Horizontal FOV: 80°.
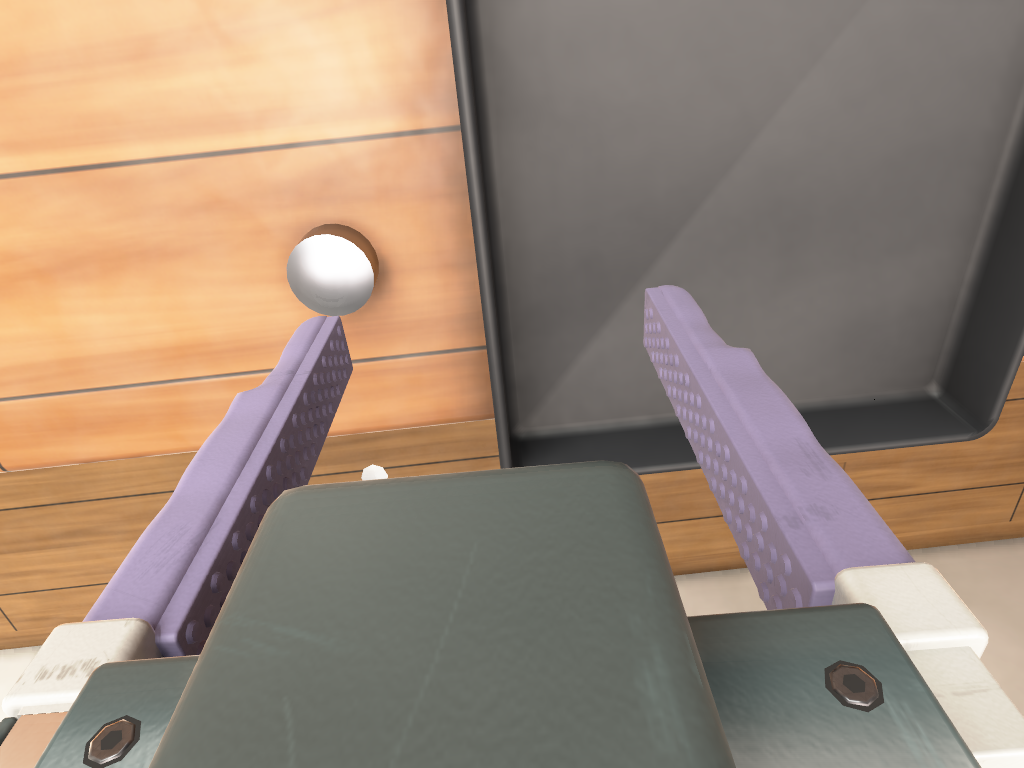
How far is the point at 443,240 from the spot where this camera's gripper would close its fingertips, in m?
0.145

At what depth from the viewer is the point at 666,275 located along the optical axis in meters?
0.307

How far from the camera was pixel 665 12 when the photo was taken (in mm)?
249

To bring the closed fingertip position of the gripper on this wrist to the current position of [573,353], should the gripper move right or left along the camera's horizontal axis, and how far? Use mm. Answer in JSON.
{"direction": "right", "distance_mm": 37}

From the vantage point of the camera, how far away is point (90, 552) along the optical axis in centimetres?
136.1

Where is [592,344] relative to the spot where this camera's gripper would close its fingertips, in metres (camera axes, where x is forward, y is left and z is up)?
(0.157, -0.047, 0.006)

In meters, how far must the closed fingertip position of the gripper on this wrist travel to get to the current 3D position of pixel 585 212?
0.143

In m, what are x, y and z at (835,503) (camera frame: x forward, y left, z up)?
(0.088, -0.046, -0.017)

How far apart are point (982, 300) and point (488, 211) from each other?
256 mm

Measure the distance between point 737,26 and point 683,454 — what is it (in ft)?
0.652

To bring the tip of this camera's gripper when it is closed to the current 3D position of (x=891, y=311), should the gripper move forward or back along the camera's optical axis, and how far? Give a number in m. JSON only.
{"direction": "forward", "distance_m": 0.157}

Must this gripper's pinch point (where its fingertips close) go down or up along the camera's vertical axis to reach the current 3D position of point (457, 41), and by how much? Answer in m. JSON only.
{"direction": "up", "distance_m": 0.106}

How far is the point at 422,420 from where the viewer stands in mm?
350

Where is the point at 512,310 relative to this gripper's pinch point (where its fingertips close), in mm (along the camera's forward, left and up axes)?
(144, -5, 22)

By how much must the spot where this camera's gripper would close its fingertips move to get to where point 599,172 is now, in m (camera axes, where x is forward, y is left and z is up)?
(0.112, -0.045, 0.081)

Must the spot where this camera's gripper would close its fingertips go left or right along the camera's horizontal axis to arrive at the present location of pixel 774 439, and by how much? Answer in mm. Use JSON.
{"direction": "right", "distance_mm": 48}

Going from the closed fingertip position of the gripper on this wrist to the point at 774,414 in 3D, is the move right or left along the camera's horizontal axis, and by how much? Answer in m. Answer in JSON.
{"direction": "right", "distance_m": 0.051}

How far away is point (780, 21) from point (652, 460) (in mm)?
206

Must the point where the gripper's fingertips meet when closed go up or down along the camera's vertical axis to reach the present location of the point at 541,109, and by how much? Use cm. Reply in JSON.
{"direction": "up", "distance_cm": 10.4}

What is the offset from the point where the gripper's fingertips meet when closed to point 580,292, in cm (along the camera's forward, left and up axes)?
(14.1, -3.9, 3.1)
